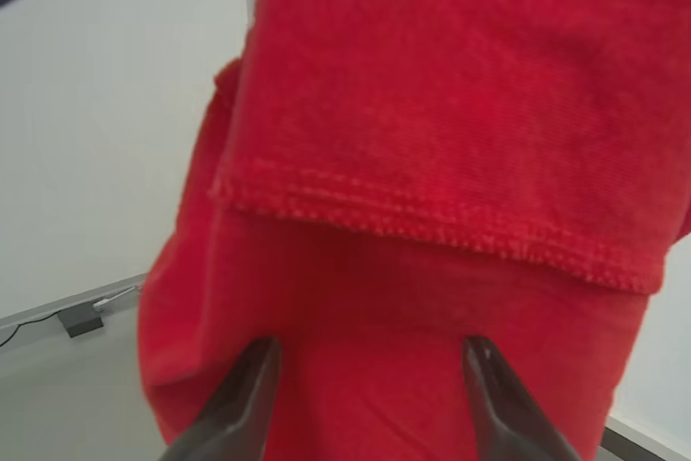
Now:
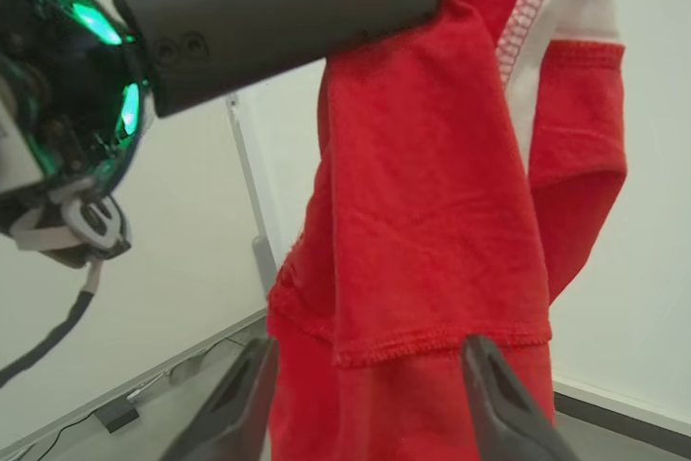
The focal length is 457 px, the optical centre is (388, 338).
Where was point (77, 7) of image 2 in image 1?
moved
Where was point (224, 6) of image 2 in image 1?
moved
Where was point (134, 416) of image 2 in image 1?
[98, 325]
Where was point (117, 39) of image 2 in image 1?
moved
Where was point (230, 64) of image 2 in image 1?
moved
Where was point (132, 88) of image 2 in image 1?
moved
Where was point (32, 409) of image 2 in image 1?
out of view
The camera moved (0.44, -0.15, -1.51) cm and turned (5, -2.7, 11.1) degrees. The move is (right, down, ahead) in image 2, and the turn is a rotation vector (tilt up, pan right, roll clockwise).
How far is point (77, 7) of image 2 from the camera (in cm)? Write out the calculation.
Match in image 1: it moved, so can't triangulate
Depth ≈ 7.9 cm
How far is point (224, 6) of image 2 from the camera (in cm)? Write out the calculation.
Match in image 1: it moved, so can't triangulate
Depth ≈ 9.8 cm
